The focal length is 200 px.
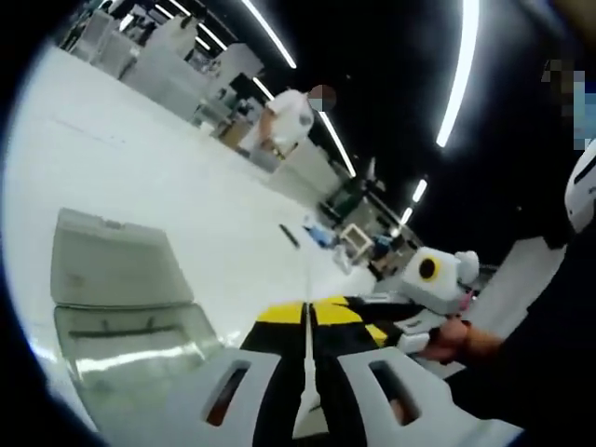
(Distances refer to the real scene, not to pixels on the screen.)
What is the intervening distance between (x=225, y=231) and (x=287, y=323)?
14.99 inches

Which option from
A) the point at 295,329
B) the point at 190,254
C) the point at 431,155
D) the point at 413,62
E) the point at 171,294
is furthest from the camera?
the point at 431,155

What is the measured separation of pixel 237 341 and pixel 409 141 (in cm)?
407.0

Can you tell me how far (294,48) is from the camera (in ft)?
9.906

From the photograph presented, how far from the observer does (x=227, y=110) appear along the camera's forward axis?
2.491 meters

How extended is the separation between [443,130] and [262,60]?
14.459 feet

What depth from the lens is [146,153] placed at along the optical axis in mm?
350

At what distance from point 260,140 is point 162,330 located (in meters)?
1.503

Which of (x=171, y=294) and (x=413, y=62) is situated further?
(x=413, y=62)

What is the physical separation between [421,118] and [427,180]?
1.633 metres

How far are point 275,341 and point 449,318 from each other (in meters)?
0.205

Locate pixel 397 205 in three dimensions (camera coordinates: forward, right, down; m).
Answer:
(5.095, 2.532, -0.313)

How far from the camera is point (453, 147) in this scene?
235.3 centimetres

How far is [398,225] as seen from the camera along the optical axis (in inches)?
193.67

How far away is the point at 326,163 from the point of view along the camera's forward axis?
4.529 feet

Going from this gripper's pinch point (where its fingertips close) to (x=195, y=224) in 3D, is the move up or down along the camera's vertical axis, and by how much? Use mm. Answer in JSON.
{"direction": "up", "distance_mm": 34}

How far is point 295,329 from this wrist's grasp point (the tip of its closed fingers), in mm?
47

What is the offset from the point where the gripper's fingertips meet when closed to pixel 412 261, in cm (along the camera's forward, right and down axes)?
(8.1, 12.7, 0.2)

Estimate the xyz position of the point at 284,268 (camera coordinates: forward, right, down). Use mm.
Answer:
(502, -56, 135)

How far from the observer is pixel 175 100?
766 millimetres

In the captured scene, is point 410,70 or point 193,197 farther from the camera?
point 410,70

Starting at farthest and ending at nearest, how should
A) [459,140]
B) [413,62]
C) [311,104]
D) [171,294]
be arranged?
[459,140] > [413,62] > [311,104] > [171,294]

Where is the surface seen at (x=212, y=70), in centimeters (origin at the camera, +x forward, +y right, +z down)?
(321.9, -213.1, -333.9)

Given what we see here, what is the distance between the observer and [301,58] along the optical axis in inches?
130.19

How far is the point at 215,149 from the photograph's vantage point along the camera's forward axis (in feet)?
2.865

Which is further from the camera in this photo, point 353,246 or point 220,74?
point 220,74

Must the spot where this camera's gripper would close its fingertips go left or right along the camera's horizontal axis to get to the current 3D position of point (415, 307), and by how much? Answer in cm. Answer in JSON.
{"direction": "right", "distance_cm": 12.3}
